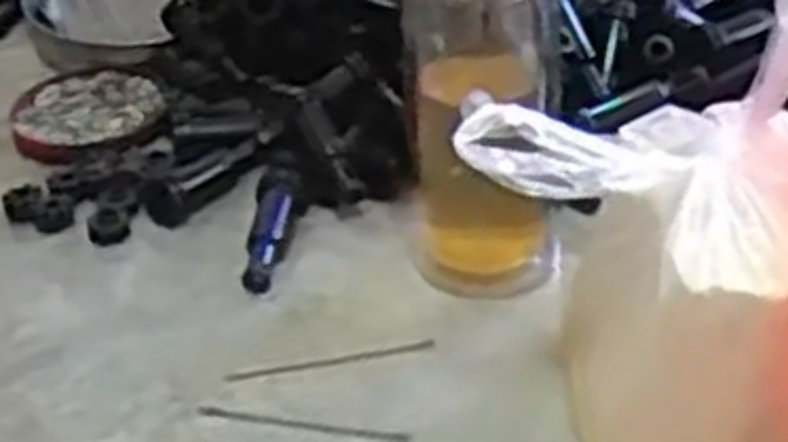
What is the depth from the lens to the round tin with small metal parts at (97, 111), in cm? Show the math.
Edges: (10, 135), (164, 95)
Physical span parallel to the image plane ≈ 8.3 cm
Span in the image = √((164 - 10)² + (135 - 95)²) = 159 px
Focal length ≈ 1460 px
Depth = focal length × physical span / span in the image = 1460 × 8.3 / 159 = 76.2 cm
